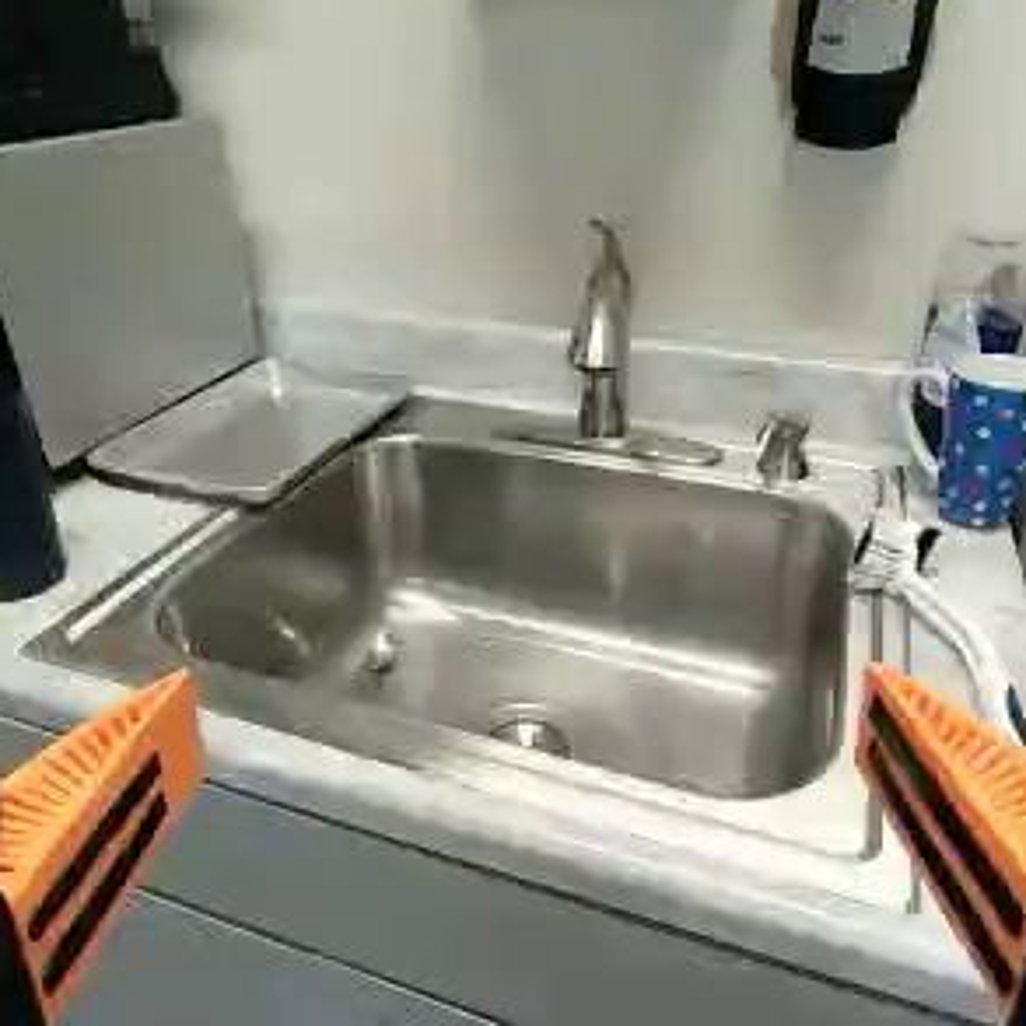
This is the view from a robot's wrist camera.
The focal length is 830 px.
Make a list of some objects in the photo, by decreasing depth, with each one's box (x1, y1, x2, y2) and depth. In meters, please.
- stainless steel sink: [28, 403, 854, 802], 0.962 m
- metal tray: [88, 357, 410, 508], 0.923 m
- silver faucet: [756, 410, 812, 487], 0.831 m
- silver faucet: [567, 217, 634, 441], 0.828 m

